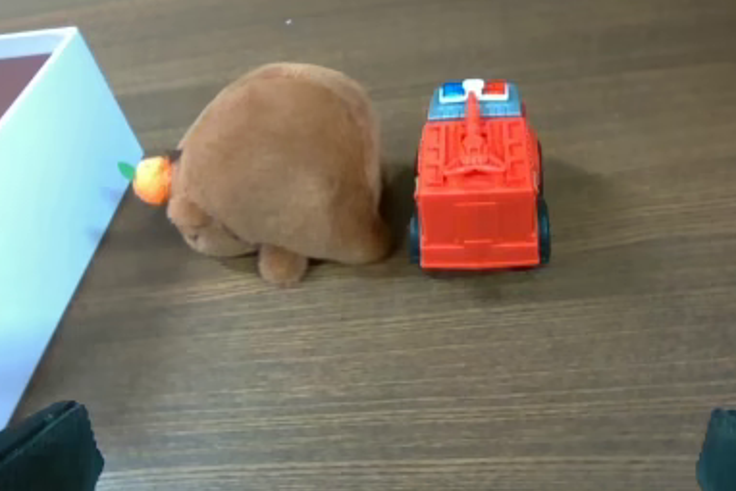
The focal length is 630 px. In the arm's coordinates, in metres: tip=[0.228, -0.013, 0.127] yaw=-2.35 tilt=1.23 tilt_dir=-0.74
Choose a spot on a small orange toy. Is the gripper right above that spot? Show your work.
Small orange toy: at (153, 174)
Spot straight below the gripper: below the picture
Gap right in the picture ≈ -0.136 m
Gap up in the picture ≈ 0.190 m
Picture right, in the arm's axes = (cos(yaw), sin(yaw)) = (cos(-2.35), sin(-2.35)) = (-0.703, -0.711)
Picture up, in the arm's axes = (-sin(yaw), cos(yaw)) = (0.711, -0.703)
Move = gap right × picture right + gap up × picture up = -0.136 × (-0.703, -0.711) + 0.190 × (0.711, -0.703) = (0.231, -0.037) m
New position = tip + move = (0.228, -0.013) + (0.231, -0.037) = (0.459, -0.050) m
Length of the move = √(0.231² + (-0.037)²) = 0.234 m
Lined up (within 0.02 m)? 0.234 ≥ 0.02, so no
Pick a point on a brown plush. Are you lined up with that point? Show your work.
Brown plush: at (276, 178)
Spot straight below the gripper: below the picture
Gap right in the picture ≈ -0.063 m
Gap up in the picture ≈ 0.158 m
Picture right, in the arm's axes = (cos(yaw), sin(yaw)) = (cos(-2.35), sin(-2.35)) = (-0.703, -0.711)
Picture up, in the arm's axes = (-sin(yaw), cos(yaw)) = (0.711, -0.703)
Move = gap right × picture right + gap up × picture up = -0.063 × (-0.703, -0.711) + 0.158 × (0.711, -0.703) = (0.157, -0.066) m
New position = tip + move = (0.228, -0.013) + (0.157, -0.066) = (0.385, -0.079) m
Length of the move = √(0.157² + (-0.066)²) = 0.170 m
Lined up (within 0.02 m)? 0.170 ≥ 0.02, so no
